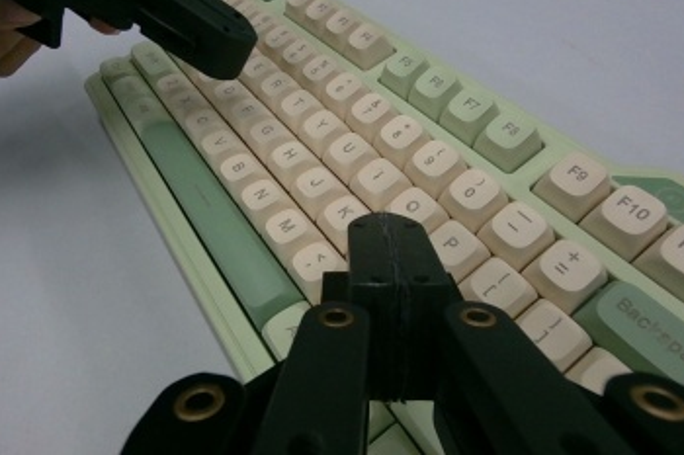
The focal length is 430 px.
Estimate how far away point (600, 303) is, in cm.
11.4
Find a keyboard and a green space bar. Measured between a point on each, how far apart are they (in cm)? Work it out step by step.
Keyboard: at (350, 129), depth ≈ 17.7 cm
Green space bar: at (264, 288), depth ≈ 13.8 cm
Difference across the image ≈ 6.6 cm
Depth difference = 17.7 - 13.8 = 3.9 cm
Straight-line distance = √(difference across the image² + depth difference²) = √(6.6² + 3.9²) = 7.7 cm
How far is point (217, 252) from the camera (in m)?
0.151
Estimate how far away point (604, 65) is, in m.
0.219
